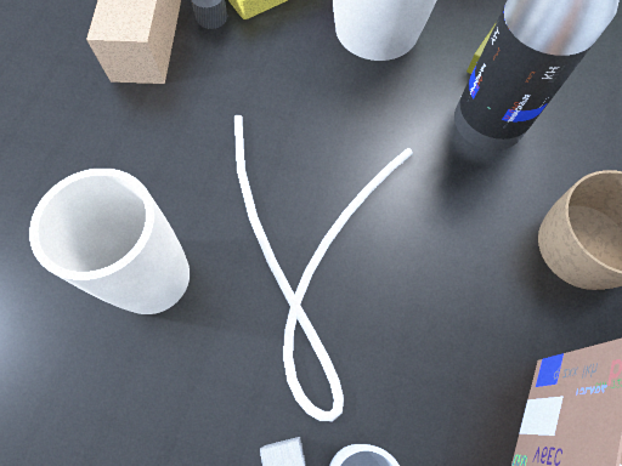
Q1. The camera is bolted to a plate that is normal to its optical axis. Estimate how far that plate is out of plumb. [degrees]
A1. 68

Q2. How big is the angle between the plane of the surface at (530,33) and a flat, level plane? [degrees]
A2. 90

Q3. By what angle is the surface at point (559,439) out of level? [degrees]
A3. 90

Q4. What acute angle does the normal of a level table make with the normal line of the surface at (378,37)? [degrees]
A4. 83

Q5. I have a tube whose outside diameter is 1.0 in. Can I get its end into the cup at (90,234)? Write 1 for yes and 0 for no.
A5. 1

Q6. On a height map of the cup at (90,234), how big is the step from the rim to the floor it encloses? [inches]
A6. 3.5

